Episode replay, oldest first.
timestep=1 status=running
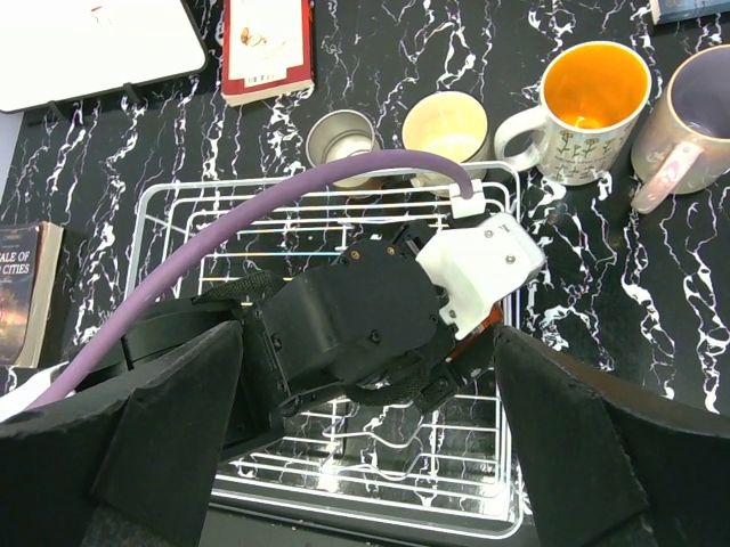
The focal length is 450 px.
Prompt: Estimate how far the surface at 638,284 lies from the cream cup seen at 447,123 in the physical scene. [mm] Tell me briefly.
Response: 260 millimeters

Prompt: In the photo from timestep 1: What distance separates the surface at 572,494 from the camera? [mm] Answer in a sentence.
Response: The camera is 91 millimeters from the surface at 572,494.

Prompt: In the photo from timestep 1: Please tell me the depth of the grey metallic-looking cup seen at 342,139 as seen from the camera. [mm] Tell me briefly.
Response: Close to 528 millimeters.

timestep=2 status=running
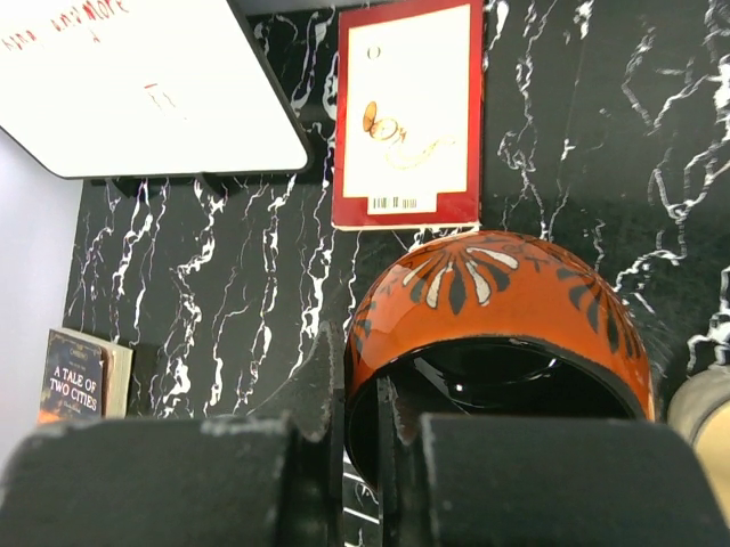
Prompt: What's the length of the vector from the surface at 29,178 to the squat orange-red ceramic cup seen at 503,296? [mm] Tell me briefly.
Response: 681 millimeters

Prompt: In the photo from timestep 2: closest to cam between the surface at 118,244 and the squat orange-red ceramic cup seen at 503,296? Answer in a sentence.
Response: The squat orange-red ceramic cup seen at 503,296 is closer.

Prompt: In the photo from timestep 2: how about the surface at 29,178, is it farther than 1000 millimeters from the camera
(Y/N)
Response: N

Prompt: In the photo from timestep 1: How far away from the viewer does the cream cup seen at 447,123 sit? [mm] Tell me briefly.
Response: Approximately 495 millimeters.

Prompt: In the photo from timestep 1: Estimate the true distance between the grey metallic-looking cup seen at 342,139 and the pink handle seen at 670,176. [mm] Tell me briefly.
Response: 334 millimeters

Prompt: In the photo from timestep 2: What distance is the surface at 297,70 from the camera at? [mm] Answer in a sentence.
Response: I'd say 453 millimeters.

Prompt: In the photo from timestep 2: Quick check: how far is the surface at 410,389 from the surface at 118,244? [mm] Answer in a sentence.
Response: My estimate is 578 millimeters.

